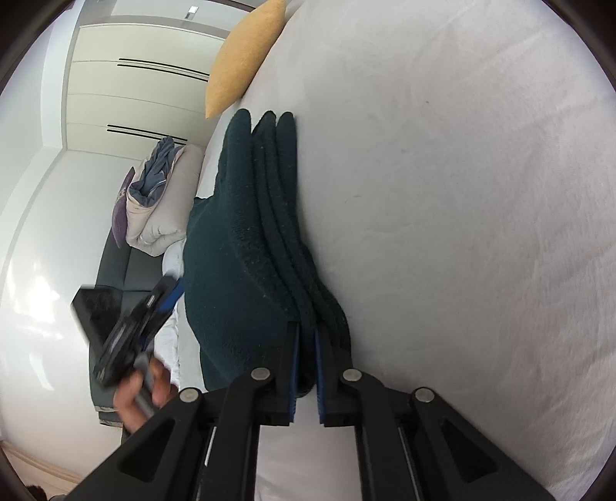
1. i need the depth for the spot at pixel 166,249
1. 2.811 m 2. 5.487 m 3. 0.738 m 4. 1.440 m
4. 1.440 m
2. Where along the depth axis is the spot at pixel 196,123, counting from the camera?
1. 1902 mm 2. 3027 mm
1. 1902 mm
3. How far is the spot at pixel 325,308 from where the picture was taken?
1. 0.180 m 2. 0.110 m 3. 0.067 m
2. 0.110 m
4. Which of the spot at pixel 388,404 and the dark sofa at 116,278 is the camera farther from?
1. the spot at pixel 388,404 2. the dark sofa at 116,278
2. the dark sofa at 116,278
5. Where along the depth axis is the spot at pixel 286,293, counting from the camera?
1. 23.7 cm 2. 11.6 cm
2. 11.6 cm
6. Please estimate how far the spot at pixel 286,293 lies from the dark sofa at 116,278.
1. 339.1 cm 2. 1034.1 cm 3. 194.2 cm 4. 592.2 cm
3. 194.2 cm
